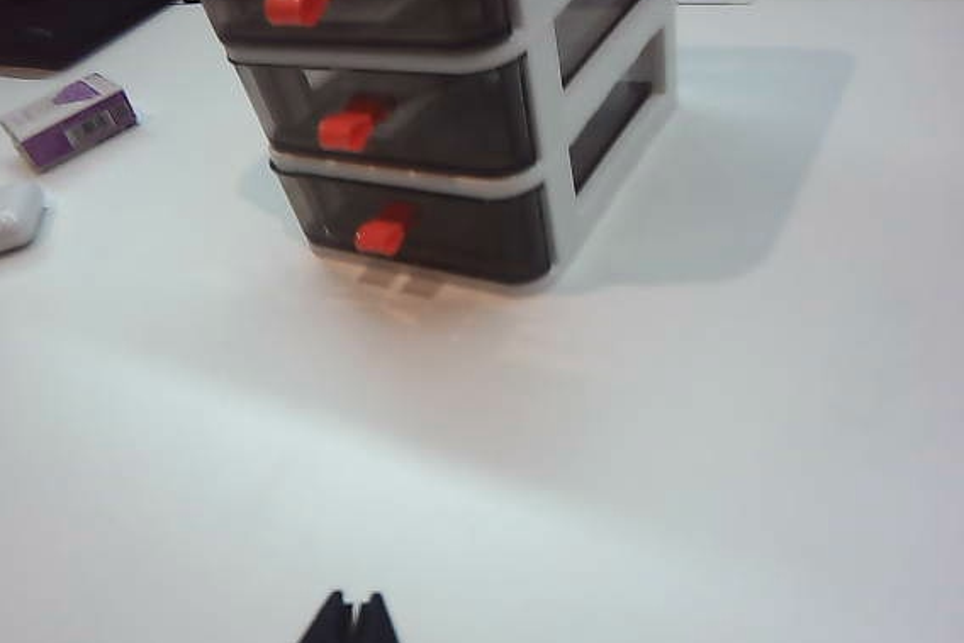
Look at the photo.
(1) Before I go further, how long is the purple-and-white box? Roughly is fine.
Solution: 77 mm
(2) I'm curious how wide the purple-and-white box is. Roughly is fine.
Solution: 46 mm
